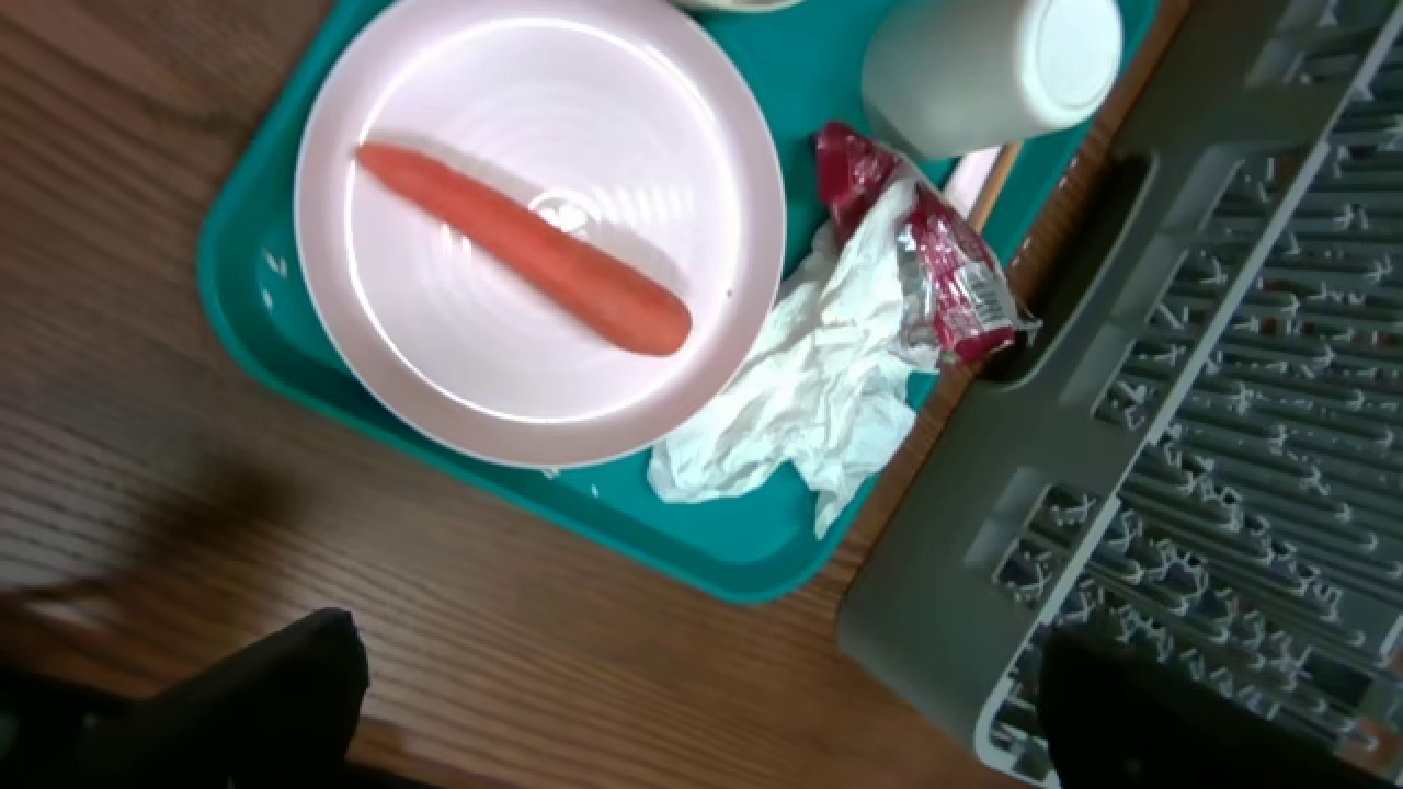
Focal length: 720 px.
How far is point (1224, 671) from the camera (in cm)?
53.4
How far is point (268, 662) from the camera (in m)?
0.08
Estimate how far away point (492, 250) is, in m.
0.26
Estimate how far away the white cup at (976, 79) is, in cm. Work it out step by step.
True size ≈ 10.0 cm
Endpoints: (864, 79), (1114, 79)
Size in the image = 1114 − 864 = 250 px
Depth = focal length × true size ÷ size in the image = 720 × 10.0 ÷ 250 = 28.8 cm
